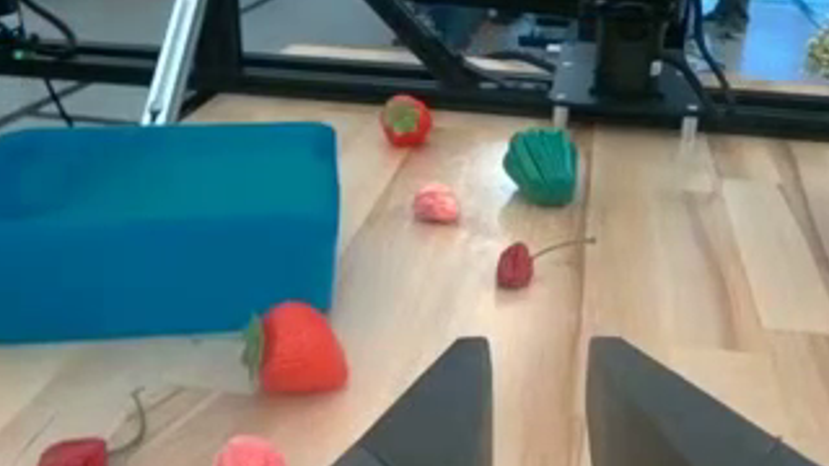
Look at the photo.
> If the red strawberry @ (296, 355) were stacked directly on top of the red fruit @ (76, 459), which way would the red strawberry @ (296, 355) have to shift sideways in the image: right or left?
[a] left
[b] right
a
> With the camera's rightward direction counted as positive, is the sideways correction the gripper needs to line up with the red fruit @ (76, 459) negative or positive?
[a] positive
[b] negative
b
